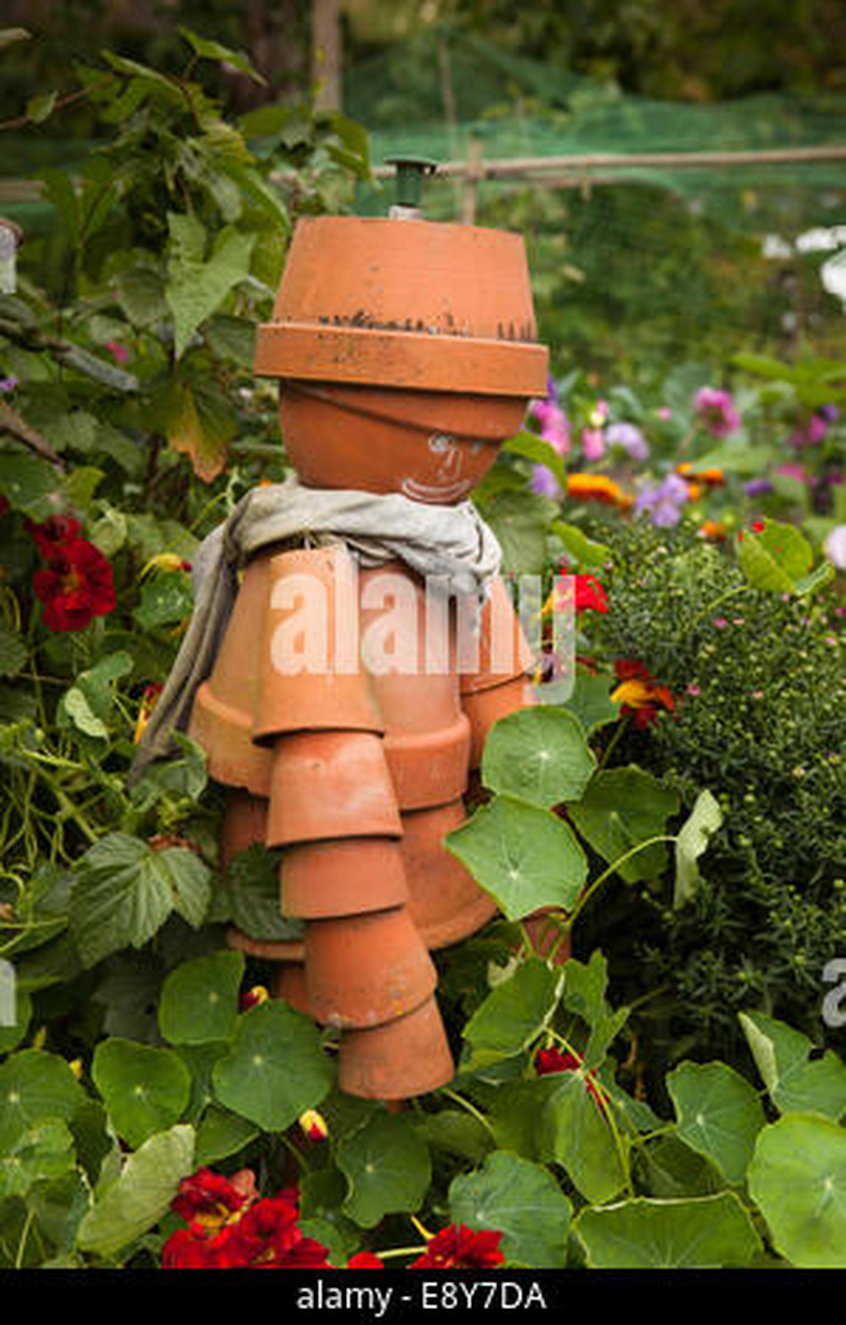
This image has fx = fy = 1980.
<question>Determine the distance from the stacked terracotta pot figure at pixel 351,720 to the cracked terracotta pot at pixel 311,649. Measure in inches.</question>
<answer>approx 2.1 in</answer>
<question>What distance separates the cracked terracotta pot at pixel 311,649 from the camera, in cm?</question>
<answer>Somewhere near 128.6 cm.</answer>
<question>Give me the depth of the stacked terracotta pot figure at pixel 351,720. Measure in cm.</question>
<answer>127.2 cm or so.</answer>
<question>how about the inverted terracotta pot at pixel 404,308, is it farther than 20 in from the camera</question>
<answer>Yes</answer>
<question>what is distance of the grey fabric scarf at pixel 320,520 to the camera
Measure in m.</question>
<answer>1.329 m.</answer>
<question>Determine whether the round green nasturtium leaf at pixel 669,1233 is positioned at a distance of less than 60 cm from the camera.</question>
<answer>No</answer>
